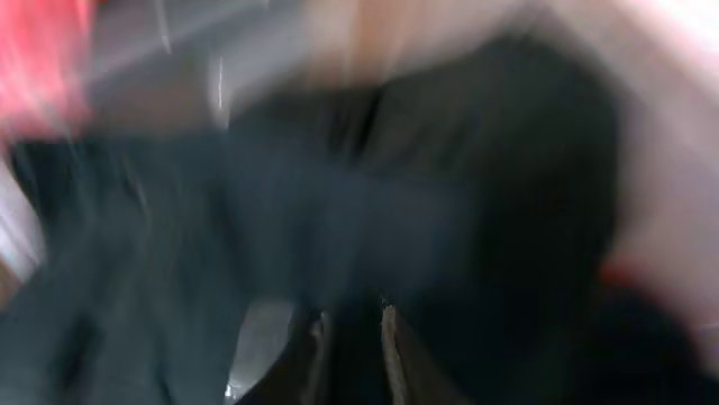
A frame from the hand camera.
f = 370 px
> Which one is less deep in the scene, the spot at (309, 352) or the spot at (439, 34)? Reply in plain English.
Of the spot at (309, 352) and the spot at (439, 34), the camera is closer to the spot at (309, 352).
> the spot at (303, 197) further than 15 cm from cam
yes
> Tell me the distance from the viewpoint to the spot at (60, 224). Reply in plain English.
The camera sees the spot at (60, 224) at a depth of 23.4 cm.
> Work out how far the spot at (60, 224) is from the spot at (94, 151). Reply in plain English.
The estimated distance from the spot at (94, 151) to the spot at (60, 224) is 5.2 cm.
